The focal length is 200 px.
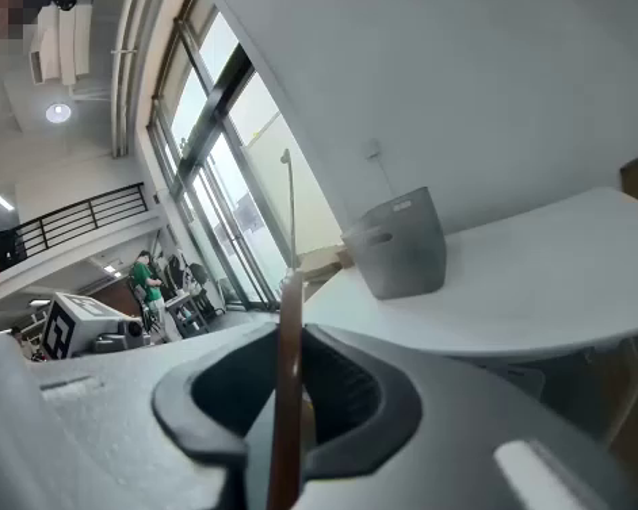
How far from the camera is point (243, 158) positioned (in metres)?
1.99

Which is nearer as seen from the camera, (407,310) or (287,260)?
(407,310)

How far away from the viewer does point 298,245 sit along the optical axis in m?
2.16

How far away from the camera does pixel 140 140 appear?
311.8cm

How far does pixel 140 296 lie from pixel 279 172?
2.92 meters

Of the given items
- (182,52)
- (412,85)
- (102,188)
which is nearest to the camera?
(412,85)

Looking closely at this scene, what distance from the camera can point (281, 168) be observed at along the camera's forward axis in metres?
1.82

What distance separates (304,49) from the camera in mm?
837

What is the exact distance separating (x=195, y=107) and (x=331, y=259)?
9.919 feet

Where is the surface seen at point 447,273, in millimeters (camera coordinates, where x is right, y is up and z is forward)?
(407, -68, 612)

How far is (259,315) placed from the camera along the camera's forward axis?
3.12m

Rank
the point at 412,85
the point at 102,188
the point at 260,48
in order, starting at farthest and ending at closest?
the point at 102,188
the point at 260,48
the point at 412,85

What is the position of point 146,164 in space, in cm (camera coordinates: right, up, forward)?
(-376.1, 190.2, 325.8)

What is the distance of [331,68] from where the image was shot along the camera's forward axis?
83.8cm

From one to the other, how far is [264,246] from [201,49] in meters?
2.90

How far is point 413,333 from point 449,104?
2.992ft

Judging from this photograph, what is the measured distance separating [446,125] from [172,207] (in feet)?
15.27

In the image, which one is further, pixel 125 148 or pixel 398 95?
pixel 125 148

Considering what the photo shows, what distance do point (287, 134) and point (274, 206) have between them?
2.583ft

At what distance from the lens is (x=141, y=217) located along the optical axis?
3815mm

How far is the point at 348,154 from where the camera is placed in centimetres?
105.4

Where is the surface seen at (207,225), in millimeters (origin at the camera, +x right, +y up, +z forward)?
(-1934, 486, 3217)

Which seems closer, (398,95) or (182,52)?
(398,95)
